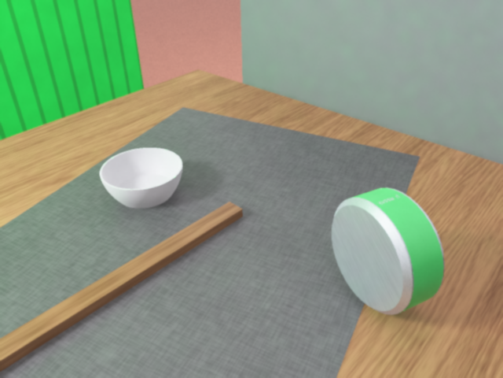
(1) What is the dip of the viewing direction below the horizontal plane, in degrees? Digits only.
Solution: 34
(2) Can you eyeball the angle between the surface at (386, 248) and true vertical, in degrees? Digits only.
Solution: 0
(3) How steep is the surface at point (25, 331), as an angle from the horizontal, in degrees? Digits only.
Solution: 0
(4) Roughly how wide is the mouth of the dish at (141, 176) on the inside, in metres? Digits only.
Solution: 0.077
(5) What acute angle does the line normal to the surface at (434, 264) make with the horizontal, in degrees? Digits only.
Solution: 23
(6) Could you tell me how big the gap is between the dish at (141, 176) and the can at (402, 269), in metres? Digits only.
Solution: 0.163
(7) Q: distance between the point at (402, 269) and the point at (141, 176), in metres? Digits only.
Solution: 0.300
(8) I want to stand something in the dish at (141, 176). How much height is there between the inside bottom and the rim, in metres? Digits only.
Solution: 0.026
